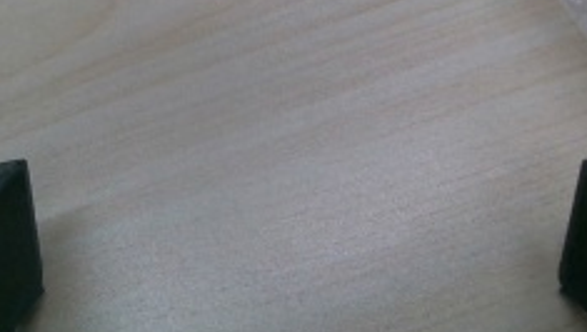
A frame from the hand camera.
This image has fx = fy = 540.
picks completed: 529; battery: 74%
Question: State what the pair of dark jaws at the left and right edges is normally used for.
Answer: Gripping and holding objects.

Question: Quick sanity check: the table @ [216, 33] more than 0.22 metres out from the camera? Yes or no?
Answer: no

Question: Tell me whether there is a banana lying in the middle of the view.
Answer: No, there isn't.

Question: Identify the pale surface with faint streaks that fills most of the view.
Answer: It is a wood-grain surface, likely a tabletop.

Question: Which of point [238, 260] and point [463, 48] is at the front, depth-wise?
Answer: point [238, 260]

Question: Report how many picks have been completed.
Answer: 529 picks

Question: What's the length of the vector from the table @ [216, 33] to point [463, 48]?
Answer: approx. 0.062 metres

